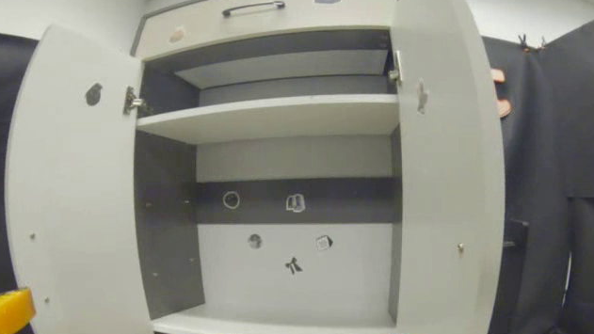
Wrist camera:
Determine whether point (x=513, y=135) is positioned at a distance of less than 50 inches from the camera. yes
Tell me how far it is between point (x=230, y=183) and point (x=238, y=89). 11.3 inches
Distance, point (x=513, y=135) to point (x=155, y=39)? 44.7 inches
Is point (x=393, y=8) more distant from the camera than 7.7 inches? yes
